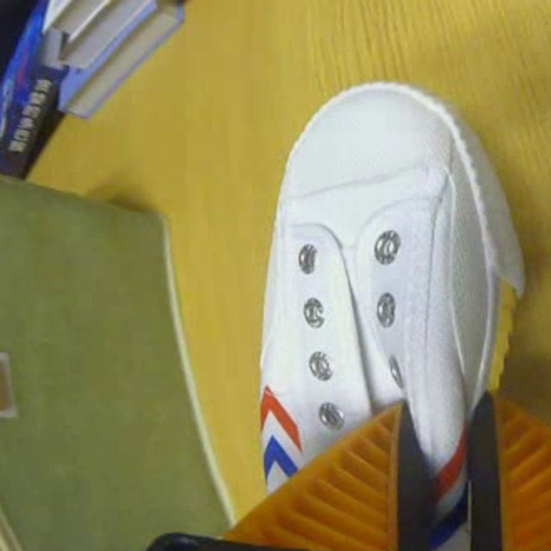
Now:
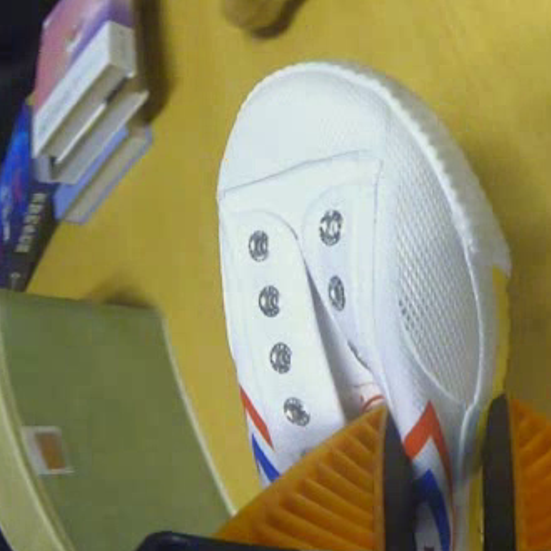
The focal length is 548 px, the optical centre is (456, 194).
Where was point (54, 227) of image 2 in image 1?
[56, 122]
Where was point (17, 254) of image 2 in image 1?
[10, 153]
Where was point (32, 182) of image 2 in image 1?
[39, 67]
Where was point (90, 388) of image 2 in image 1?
[58, 303]
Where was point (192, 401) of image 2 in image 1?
[186, 334]
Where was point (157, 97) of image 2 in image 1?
out of view
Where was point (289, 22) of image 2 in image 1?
out of view
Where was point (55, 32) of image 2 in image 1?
out of view
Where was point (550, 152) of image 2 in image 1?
out of view
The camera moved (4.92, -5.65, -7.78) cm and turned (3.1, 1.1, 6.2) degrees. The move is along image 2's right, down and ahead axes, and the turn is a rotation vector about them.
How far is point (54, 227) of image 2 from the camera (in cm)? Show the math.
Same point in image 1: (56, 122)
Lens distortion: too large to triangulate
Depth by eye ≈ 56.6 cm
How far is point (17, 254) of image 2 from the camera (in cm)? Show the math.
Same point in image 1: (10, 153)
Lens distortion: too large to triangulate
Depth by eye ≈ 54.0 cm
